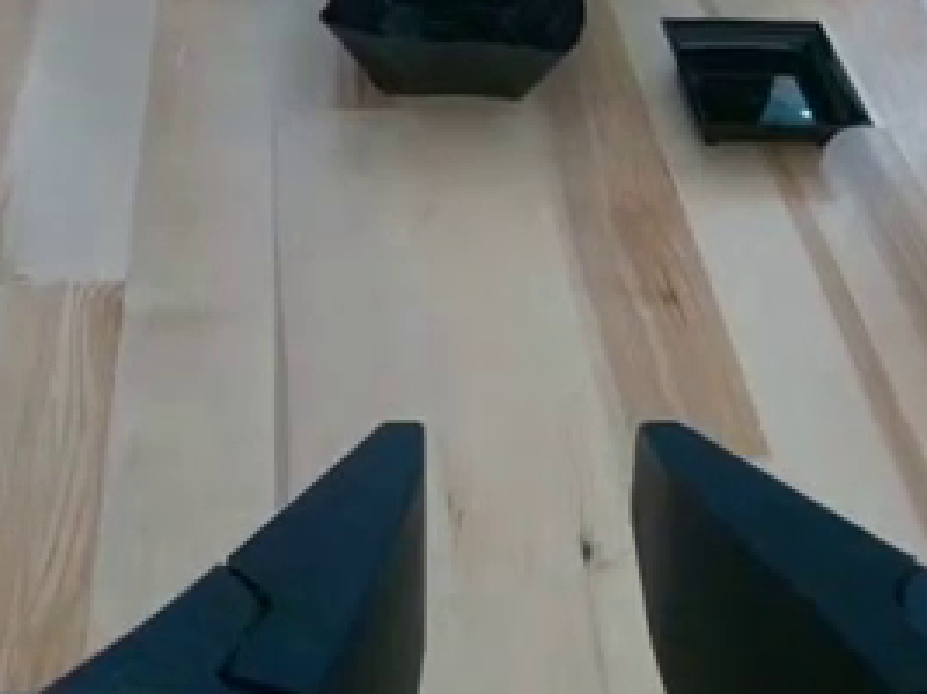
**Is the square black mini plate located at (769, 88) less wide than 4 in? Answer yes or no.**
Yes

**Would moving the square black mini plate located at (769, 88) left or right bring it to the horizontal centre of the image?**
Left

